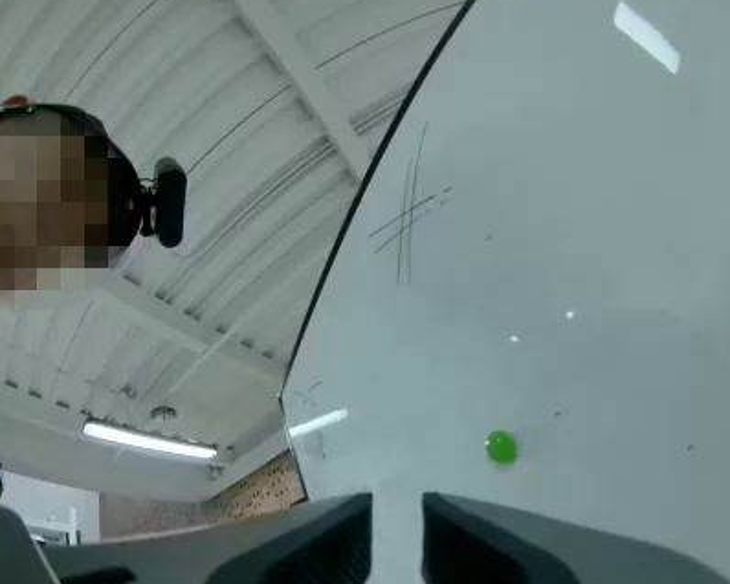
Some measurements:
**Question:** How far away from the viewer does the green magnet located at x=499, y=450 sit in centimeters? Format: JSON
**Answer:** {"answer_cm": 20.5}

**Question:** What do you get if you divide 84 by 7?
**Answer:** 12

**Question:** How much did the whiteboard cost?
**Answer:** The photo can't tell me that.

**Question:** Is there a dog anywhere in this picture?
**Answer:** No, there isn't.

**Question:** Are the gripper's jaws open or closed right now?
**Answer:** Open, with a gap between them.

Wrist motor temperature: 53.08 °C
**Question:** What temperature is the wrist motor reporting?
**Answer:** The wrist motor is reporting 53.08 °C.

